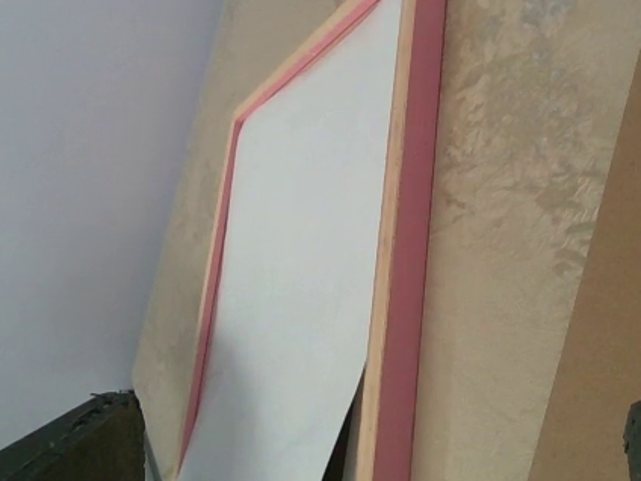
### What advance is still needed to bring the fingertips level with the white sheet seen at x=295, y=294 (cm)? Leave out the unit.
27.9

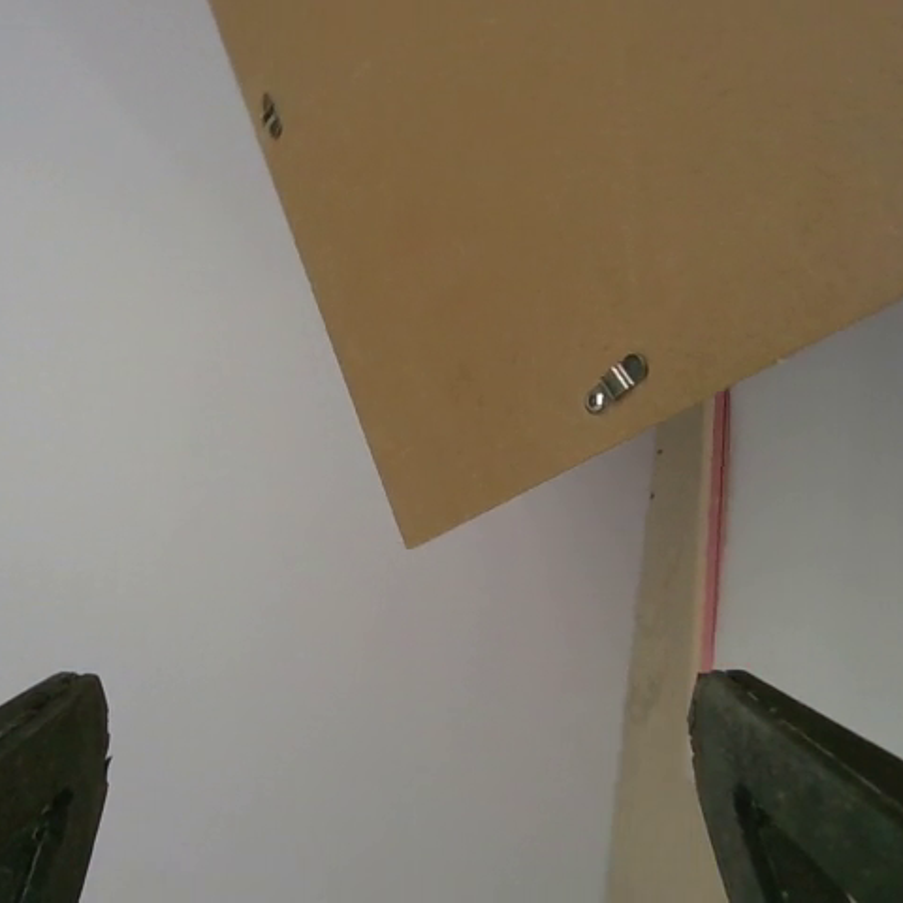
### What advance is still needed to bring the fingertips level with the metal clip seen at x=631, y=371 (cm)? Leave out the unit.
12.3

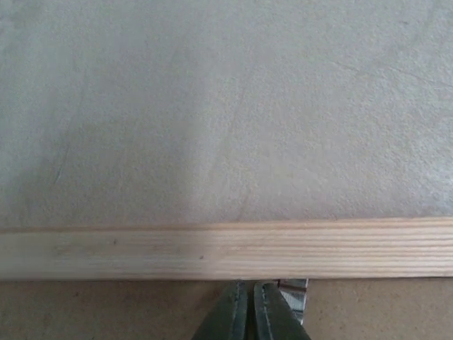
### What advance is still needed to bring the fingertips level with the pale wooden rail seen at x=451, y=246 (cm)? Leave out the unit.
1.2

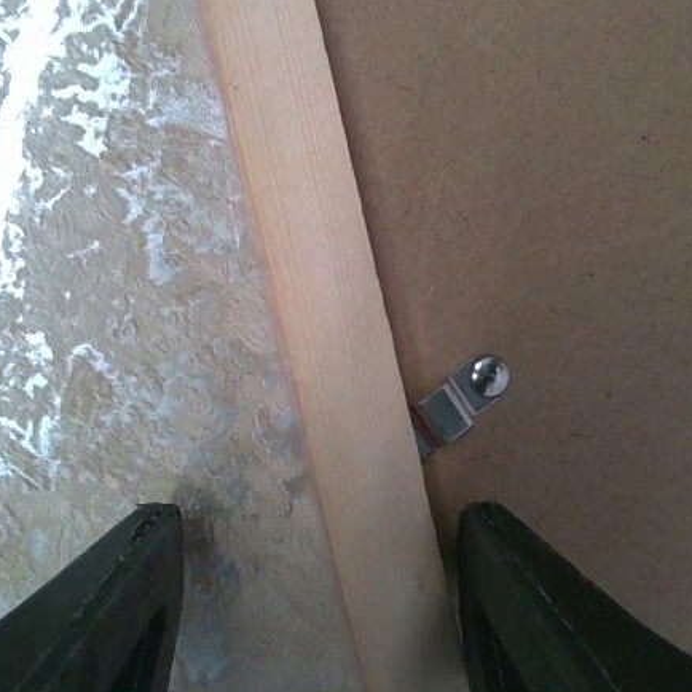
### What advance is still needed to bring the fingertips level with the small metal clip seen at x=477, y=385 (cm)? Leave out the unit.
2.1

